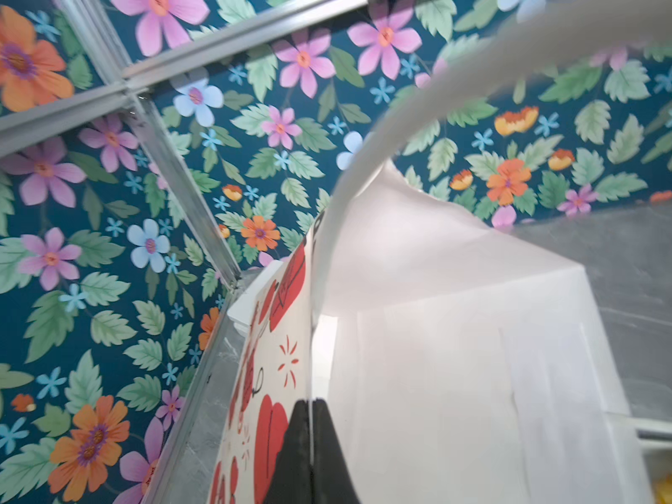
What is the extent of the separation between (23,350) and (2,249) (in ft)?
0.340

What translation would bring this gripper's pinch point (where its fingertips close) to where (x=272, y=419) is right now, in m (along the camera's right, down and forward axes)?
(-0.015, 0.005, 0.007)

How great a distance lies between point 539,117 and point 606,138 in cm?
11.8

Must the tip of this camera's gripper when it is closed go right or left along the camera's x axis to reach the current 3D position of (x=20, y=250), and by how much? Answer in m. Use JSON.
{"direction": "left", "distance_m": 0.344}

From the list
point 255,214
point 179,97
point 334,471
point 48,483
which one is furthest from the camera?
point 255,214

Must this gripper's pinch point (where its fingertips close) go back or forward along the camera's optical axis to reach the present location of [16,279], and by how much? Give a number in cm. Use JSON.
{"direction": "forward", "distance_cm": 18.5}

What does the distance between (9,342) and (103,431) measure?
6.17 inches

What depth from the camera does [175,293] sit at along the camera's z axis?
50.3 centimetres

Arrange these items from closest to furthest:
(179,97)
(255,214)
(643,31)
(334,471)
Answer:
(334,471) → (643,31) → (179,97) → (255,214)

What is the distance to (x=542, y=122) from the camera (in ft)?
1.596

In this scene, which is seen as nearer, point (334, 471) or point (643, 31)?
point (334, 471)

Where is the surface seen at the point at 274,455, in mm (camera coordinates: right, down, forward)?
(-21, 64, 92)

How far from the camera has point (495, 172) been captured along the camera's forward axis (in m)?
0.533

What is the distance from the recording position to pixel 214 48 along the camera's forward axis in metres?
0.400

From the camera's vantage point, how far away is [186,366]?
50.3 cm

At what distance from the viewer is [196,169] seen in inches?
21.04

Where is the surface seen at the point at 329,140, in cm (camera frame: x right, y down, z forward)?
(-1.4, -18.4, 50.3)

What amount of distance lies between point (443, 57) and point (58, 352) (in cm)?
63.4

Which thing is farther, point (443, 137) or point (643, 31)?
point (443, 137)

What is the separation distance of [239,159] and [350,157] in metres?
0.208

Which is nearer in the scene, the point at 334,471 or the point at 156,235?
the point at 334,471

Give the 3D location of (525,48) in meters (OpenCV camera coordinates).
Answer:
(0.078, -0.079, 0.125)

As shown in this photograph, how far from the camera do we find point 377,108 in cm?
47.6

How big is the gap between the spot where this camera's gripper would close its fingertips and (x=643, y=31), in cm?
18.2

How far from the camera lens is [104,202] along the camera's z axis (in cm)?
39.1

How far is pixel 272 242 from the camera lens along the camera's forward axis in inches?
24.63

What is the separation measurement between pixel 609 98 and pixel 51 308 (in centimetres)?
81.8
